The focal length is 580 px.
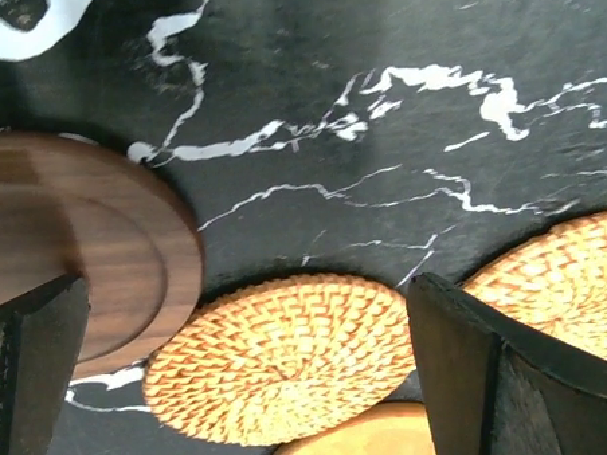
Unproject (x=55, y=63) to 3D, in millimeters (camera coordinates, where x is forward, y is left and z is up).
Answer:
(113, 50, 33)

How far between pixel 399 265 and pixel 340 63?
0.253ft

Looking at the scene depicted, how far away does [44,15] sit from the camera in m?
0.105

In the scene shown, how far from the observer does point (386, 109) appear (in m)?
0.141

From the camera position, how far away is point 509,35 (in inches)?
5.30

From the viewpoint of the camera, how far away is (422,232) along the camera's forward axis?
0.177m

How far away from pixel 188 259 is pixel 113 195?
0.029 meters

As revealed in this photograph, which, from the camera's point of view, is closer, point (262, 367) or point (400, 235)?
point (400, 235)

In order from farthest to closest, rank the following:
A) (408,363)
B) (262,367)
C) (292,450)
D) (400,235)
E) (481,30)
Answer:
(292,450)
(408,363)
(262,367)
(400,235)
(481,30)

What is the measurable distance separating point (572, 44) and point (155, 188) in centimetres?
10.5

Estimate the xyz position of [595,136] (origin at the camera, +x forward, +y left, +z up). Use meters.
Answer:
(0.166, -0.081, 0.026)

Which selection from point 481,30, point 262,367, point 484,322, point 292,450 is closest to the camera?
point 484,322

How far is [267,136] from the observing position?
0.138m

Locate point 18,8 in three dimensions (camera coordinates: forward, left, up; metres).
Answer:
(0.103, 0.053, 0.040)

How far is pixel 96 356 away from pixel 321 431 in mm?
108

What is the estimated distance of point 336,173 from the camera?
0.499ft

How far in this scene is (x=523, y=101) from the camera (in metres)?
0.150

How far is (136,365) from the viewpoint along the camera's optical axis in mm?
190

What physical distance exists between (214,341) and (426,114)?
0.093 metres

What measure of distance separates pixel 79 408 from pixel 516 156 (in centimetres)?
16.5

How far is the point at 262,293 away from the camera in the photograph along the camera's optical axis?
0.172 metres

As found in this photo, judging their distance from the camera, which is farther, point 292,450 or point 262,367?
point 292,450

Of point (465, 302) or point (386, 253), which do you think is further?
point (386, 253)
